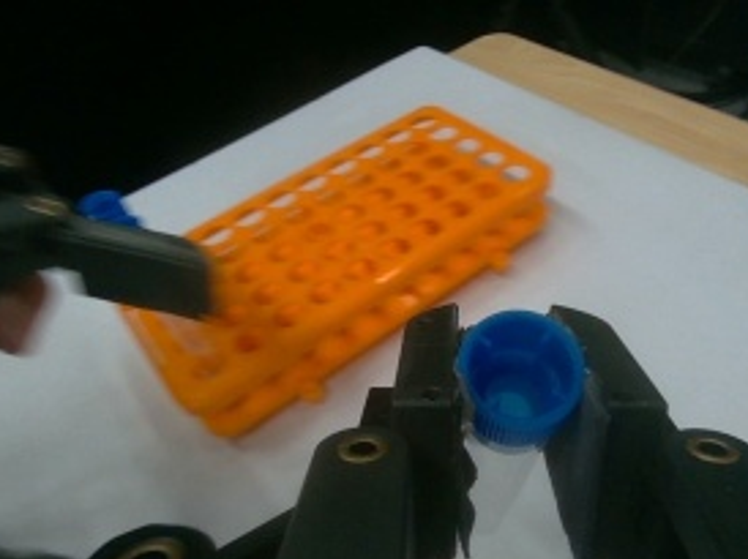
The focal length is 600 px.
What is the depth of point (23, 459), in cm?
32.4
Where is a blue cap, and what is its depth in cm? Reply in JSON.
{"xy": [520, 358], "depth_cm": 8.8}
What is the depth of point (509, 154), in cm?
36.6
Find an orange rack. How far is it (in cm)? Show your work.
Location: (342, 252)
Opposite edges: (164, 378), (501, 141)
Span in the image = sqrt((501 - 164)^2 + (378 - 141)^2) = 412 px
Actual span ≈ 23.9 cm
Distance from the camera = focal length * actual span / span in the image = 600 * 23.9 / 412 = 34.8 cm
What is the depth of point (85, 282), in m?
0.167
